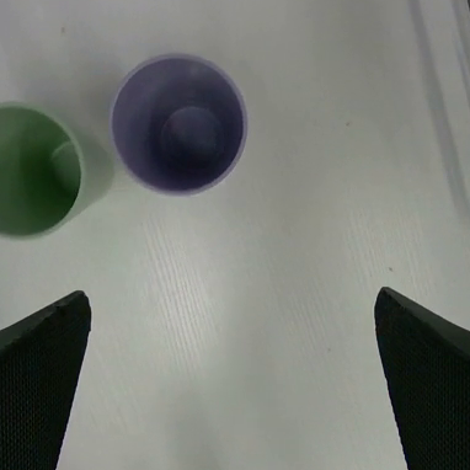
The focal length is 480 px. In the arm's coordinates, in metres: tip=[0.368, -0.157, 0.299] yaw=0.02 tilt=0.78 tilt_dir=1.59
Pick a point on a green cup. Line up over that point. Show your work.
Green cup: pixel (22, 170)
Where the gripper would land: (230, 228)
Offset right in the picture ≈ -0.163 m
Offset up in the picture ≈ 0.051 m
Picture right, in the arm's axes = (cos(yaw), sin(yaw)) = (cos(0.02), sin(0.02)) = (1.000, 0.020)
Picture up, in the arm's axes = (-sin(yaw), cos(yaw)) = (-0.020, 1.000)
Move = offset right × picture right + offset up × picture up = -0.163 × (1.000, 0.020) + 0.051 × (-0.020, 1.000) = (-0.164, 0.048) m
Goal = tip + move = (0.368, -0.157) + (-0.164, 0.048) = (0.204, -0.109) m
Distance to move = √((-0.164)² + 0.048²) = 0.171 m
Already lined up (within 0.02 m)? 0.171 ≥ 0.02, so no
